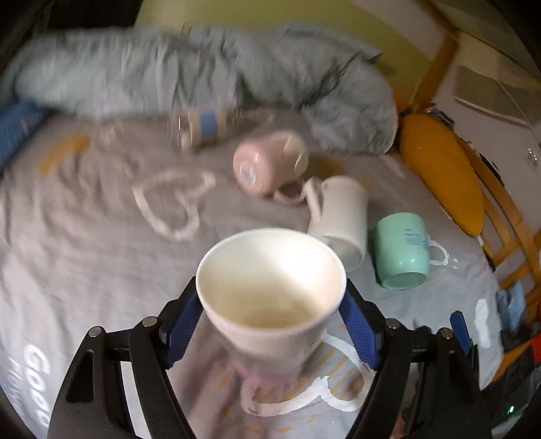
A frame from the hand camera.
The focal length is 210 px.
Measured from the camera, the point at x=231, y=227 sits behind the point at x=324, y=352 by 76 mm.
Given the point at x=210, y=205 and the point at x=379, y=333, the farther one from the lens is the point at x=210, y=205.
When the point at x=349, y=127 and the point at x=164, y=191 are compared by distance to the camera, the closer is the point at x=164, y=191.
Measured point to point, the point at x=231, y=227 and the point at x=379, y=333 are 227 mm apart.
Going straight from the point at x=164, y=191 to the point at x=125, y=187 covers 64 mm.
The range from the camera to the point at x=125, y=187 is 249 mm.
